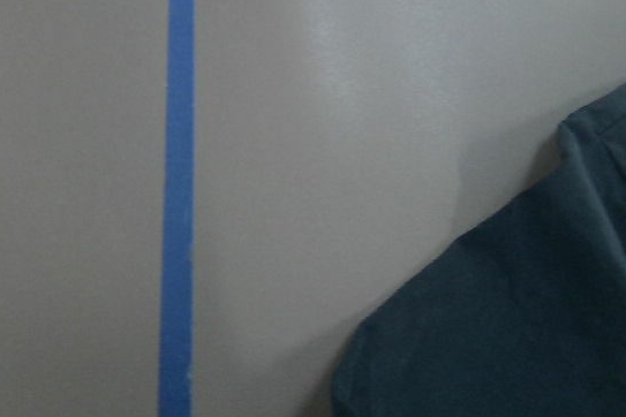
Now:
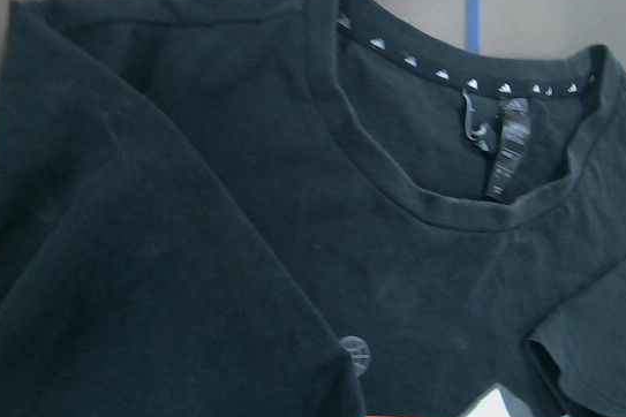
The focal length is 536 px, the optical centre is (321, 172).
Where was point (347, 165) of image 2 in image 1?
out of view
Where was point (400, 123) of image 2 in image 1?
out of view
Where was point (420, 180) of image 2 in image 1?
out of view
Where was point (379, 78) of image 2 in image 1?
out of view
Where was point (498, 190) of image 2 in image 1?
out of view
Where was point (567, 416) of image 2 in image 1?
out of view
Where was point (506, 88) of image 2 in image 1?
out of view
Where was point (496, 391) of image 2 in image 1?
out of view
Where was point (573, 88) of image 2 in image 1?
out of view
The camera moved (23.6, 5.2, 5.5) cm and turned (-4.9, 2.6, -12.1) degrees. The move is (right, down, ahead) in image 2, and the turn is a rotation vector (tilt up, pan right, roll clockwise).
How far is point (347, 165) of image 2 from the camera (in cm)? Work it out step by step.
Match in image 1: out of view, so can't triangulate
Depth ~ 24.1 cm
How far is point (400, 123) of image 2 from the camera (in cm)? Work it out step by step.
Match in image 1: out of view, so can't triangulate
Depth ~ 26.0 cm
